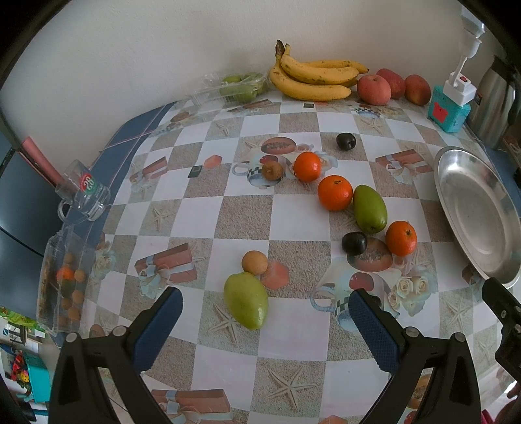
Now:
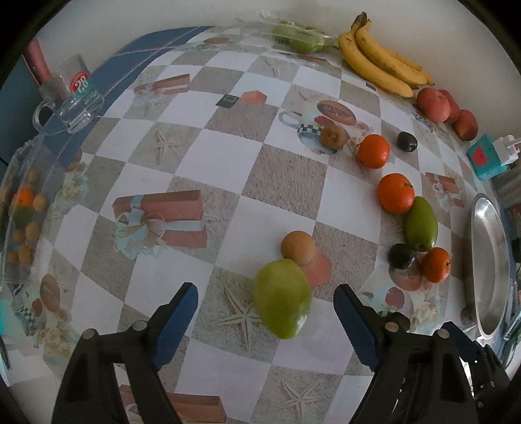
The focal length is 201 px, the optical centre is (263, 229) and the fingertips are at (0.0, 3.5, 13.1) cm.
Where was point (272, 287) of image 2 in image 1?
[230, 292]
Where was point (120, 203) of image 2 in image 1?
[139, 263]
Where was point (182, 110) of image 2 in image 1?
[166, 188]
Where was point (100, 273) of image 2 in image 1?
[133, 313]
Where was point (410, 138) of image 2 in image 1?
[346, 137]
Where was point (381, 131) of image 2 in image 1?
[321, 143]
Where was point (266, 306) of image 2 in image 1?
[231, 307]
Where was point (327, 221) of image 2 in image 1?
[278, 237]
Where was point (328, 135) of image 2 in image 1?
[265, 171]
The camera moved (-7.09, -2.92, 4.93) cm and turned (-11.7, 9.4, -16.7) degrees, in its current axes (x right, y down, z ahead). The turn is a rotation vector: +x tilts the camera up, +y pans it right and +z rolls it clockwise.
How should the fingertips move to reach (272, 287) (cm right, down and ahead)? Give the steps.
Same point in image 1: (230, 292)
Lens distortion: small
Without the rotation = (230, 292) rotated by (11.7, -9.4, 16.7) degrees = (186, 235)
Shift in x = 186 - 272 = -86 px
Pixels from centre = 186 - 263 = -77 px
Depth = (focal length * move right - pixels from centre * move ahead) / shift = (201 * (-7.09) - (-77) * 4.93) / (-86) = (-1425.09 - (-379.61)) / (-86) = -1045.48 / (-86) = 12.2 cm
Right of the camera = (x - centre x) * depth / focal length = (272 - 263) * 12.2 / 201 = 0.5 cm
Down from the camera = (y - centre y) * depth / focal length = (287 - 229) * 12.2 / 201 = 3.5 cm
Offset = (right, down, depth) - fingertips = (0.5, 3.5, 12.2) - (0.0, 3.5, 13.1) = (0.5, 0.0, -0.9) cm
If I closed now, would that point be between the fingertips? yes
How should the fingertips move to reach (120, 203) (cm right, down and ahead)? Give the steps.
Same point in image 1: (139, 263)
Lens distortion: too large to triangulate
Depth by eye ~ 15.6 cm
Right of the camera ~ -13.8 cm
Down from the camera ~ -2.5 cm
Offset = (right, down, depth) - fingertips = (-13.8, -2.5, 15.6) - (0.0, 3.5, 13.1) = (-13.8, -6.0, 2.5) cm
If I closed now, would that point be between the fingertips? no
